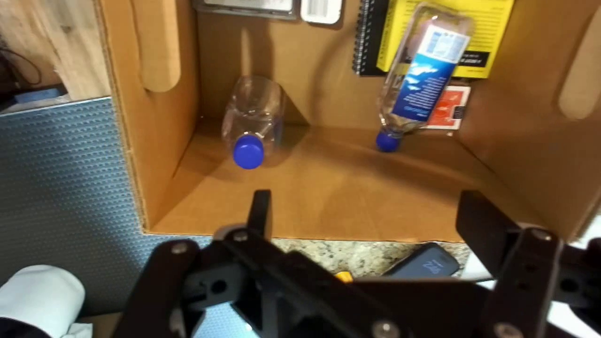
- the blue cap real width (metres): 0.03
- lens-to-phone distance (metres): 0.51
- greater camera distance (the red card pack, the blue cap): red card pack
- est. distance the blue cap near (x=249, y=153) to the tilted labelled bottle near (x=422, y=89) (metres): 0.21
